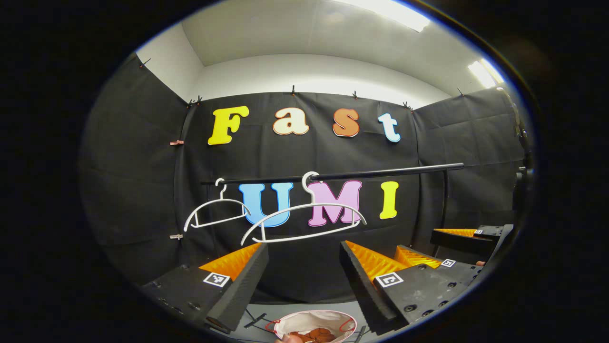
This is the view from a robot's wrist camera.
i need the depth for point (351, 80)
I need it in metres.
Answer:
1.065 m
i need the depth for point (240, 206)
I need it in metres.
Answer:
0.878 m
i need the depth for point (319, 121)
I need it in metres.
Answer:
0.987 m
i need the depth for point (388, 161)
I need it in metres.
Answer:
0.967 m
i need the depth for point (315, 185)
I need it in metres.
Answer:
0.931 m
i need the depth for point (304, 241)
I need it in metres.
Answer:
0.903 m
